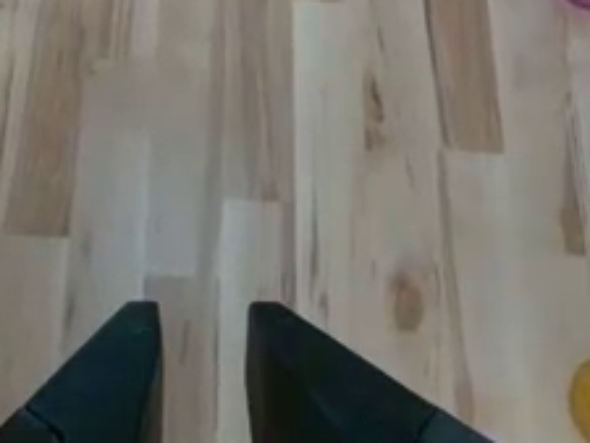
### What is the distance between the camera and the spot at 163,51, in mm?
533

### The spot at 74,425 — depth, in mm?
69

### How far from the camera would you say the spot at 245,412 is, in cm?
47.2

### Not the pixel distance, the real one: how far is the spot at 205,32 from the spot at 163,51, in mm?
31

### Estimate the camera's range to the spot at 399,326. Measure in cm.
50.9

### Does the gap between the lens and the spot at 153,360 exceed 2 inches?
Yes

